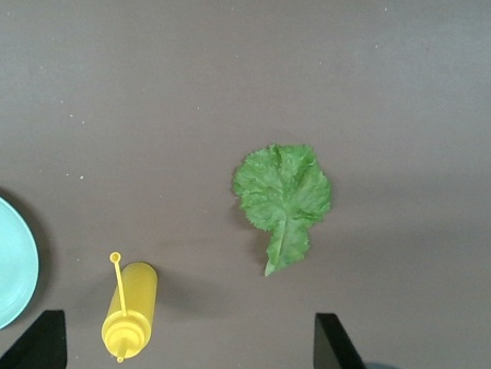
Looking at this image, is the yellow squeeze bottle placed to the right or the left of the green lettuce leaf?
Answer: left
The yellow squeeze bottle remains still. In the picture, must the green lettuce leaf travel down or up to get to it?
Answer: down
